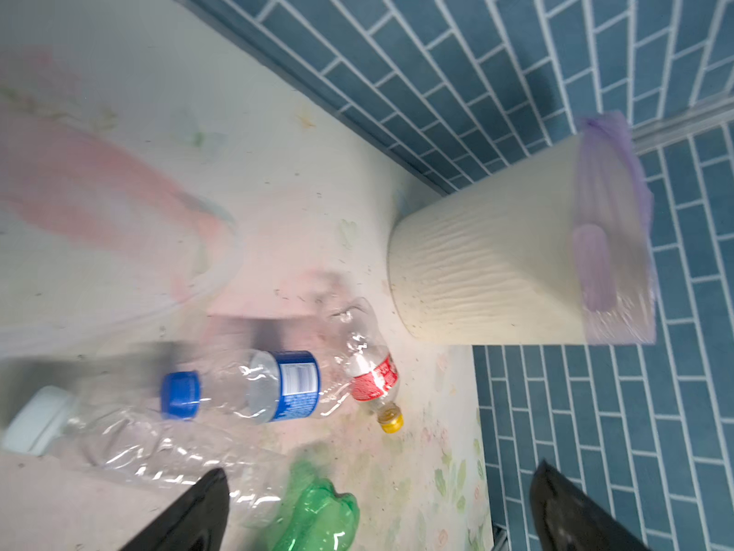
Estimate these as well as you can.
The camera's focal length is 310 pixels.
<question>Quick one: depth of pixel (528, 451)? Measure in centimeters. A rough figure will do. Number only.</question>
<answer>65</answer>
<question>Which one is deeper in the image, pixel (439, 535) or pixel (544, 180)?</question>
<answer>pixel (439, 535)</answer>
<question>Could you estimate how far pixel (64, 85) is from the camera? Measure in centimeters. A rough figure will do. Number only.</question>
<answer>23</answer>
